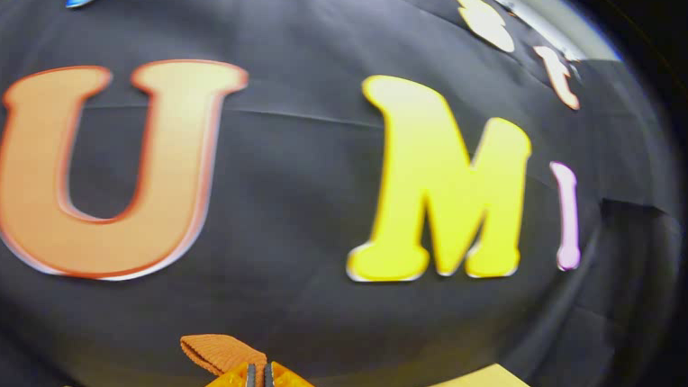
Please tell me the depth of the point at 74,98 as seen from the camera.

It's about 8.3 inches away.

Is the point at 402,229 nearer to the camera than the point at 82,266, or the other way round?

It looks like the point at 82,266 is nearer.

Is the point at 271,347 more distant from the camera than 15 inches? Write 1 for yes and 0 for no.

0

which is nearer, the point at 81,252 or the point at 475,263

Should be the point at 81,252.

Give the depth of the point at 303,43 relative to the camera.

Somewhere near 12.8 inches.

